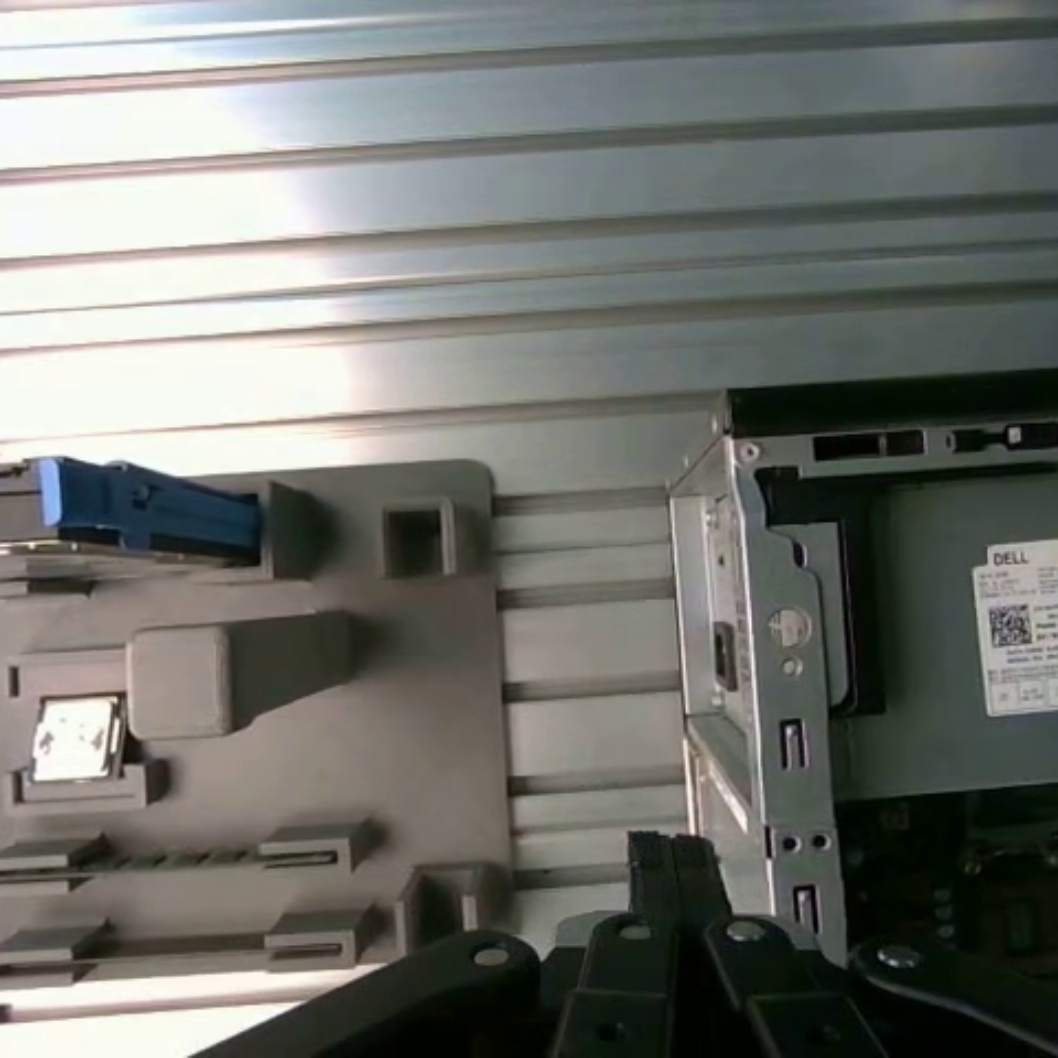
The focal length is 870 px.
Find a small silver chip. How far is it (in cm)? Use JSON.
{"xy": [71, 739], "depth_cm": 35.3}
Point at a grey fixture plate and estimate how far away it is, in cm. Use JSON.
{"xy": [435, 664], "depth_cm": 36.8}
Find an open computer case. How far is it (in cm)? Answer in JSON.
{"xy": [757, 664], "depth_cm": 20.2}
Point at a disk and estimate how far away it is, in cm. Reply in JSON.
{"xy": [124, 503], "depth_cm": 23.4}
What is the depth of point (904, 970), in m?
0.099
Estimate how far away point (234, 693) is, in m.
0.231
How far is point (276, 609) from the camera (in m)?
0.366
